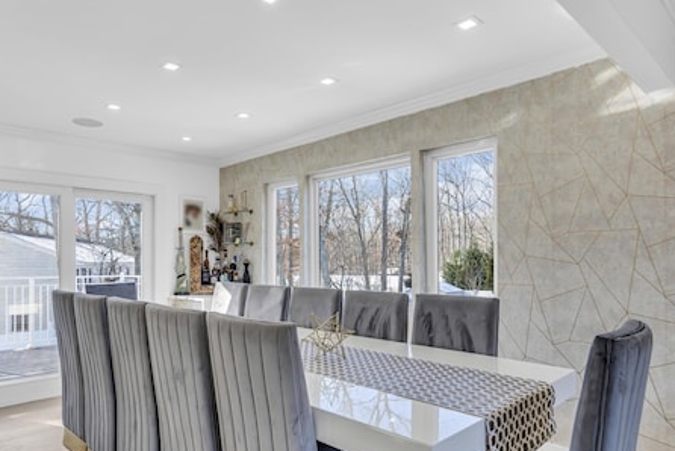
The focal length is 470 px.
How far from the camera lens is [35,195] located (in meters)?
4.07

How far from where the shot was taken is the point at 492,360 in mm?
2129

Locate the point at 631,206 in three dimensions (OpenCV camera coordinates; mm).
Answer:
(1600, -92, 2767)

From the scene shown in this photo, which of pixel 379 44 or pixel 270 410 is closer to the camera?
pixel 270 410

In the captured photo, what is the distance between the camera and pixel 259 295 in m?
3.42

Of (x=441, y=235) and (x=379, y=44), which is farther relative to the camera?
(x=441, y=235)

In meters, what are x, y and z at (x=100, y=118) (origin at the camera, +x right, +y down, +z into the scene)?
(-1.99, -0.89, 3.81)

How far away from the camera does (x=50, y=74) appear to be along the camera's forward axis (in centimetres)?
290

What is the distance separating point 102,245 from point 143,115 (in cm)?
152

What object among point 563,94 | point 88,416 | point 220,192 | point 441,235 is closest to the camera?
point 88,416

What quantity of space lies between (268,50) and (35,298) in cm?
314

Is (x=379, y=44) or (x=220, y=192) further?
(x=220, y=192)

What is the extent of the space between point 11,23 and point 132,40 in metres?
0.57

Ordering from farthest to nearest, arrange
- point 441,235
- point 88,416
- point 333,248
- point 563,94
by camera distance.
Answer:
point 333,248 > point 441,235 > point 563,94 > point 88,416

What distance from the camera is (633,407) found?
125 cm

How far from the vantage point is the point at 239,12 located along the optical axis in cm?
233

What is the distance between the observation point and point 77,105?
347 cm

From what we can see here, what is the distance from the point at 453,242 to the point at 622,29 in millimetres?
1807

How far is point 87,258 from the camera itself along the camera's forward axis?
437 cm

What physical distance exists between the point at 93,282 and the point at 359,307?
118 inches

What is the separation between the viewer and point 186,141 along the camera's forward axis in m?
4.66

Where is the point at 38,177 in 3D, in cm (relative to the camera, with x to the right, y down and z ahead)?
(-271, -43, 404)

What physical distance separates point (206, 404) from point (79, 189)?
355 cm
